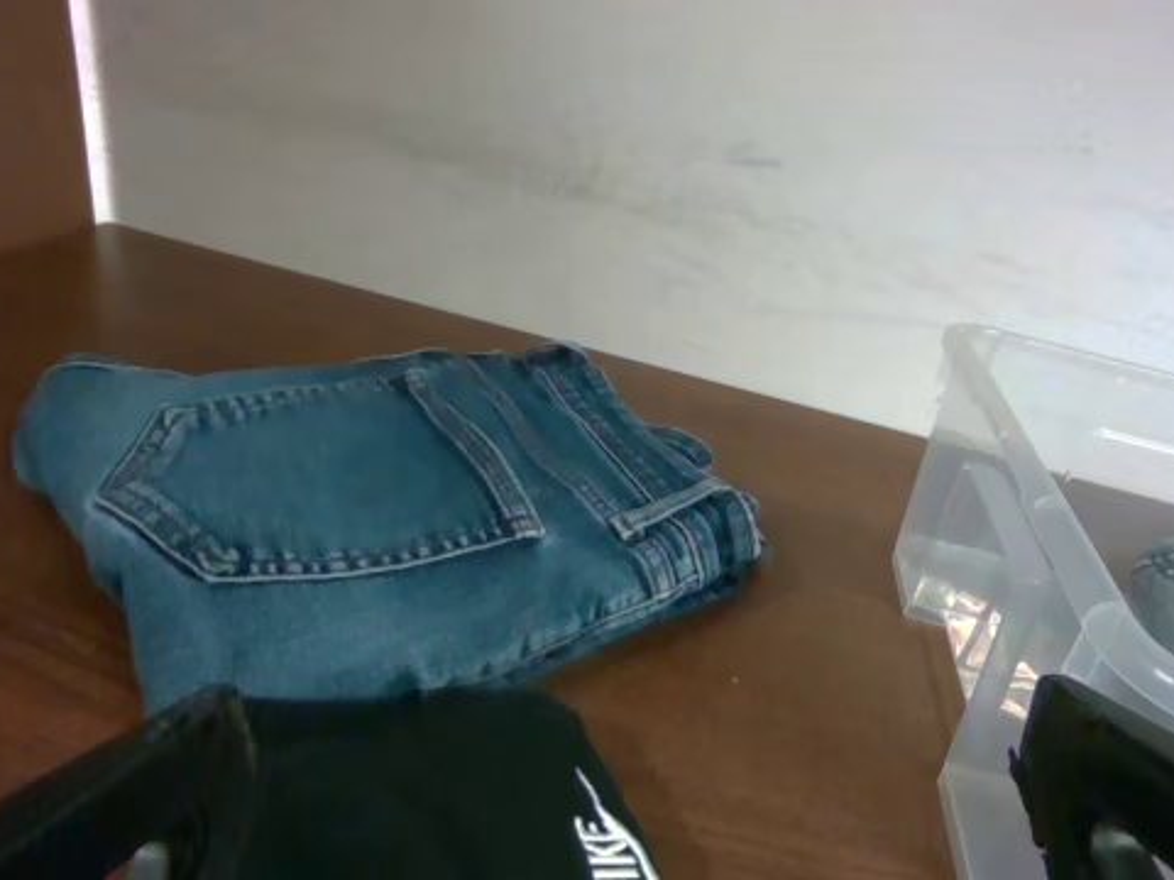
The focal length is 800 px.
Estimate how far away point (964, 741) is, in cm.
32.1
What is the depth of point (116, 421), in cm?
32.7
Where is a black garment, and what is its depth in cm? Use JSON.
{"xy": [451, 785], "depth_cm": 22.7}
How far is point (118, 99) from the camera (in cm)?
63.0
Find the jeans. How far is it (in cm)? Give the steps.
Pixel: (390, 526)
Edge pixels: (71, 532), (753, 518)
Apparent size = sqrt((753 - 71)^2 + (532 - 518)^2) = 682 px
Actual size: about 26.6 cm
Distance = focal length * actual size / apparent size = 800 * 26.6 / 682 = 31.2 cm
